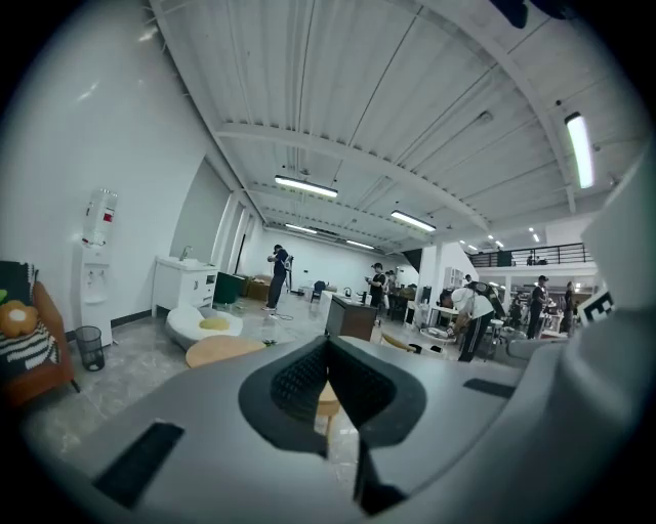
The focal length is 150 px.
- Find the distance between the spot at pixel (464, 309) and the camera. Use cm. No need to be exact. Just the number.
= 172
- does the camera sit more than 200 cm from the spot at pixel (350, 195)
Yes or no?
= yes
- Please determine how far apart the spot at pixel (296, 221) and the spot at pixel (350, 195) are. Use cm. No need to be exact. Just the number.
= 210
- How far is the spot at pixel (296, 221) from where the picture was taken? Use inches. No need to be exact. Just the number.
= 188
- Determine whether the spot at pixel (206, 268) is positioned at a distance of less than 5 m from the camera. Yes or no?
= yes
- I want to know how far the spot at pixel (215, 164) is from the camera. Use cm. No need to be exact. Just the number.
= 214
